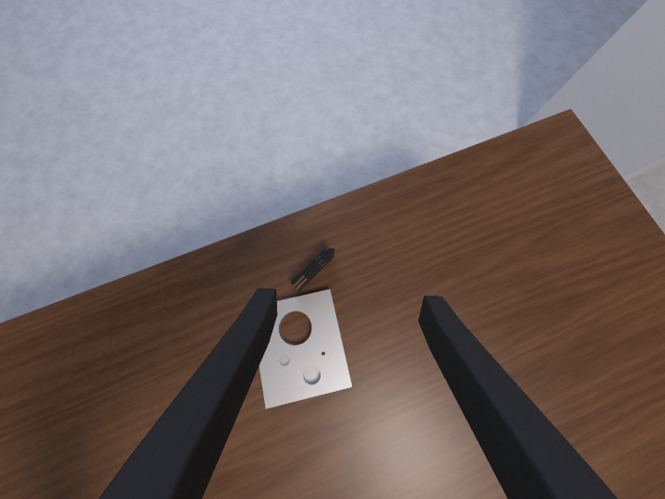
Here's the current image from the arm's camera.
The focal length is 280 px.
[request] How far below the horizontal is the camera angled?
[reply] 75°.
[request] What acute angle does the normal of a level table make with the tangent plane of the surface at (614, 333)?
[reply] 90°.
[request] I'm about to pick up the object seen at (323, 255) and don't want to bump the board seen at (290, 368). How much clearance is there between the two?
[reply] 0.7 centimetres.
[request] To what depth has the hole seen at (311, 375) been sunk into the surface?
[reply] 0.9 centimetres.
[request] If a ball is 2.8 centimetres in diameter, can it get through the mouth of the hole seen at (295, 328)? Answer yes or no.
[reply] Yes.
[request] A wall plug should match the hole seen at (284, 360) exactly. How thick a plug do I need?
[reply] 1.4 centimetres.
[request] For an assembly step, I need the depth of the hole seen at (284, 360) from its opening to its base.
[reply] 0.4 centimetres.
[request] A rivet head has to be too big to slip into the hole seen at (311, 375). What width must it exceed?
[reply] 2.3 centimetres.
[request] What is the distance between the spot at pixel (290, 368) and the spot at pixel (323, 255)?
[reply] 15.3 centimetres.
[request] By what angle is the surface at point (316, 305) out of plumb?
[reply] 90°.
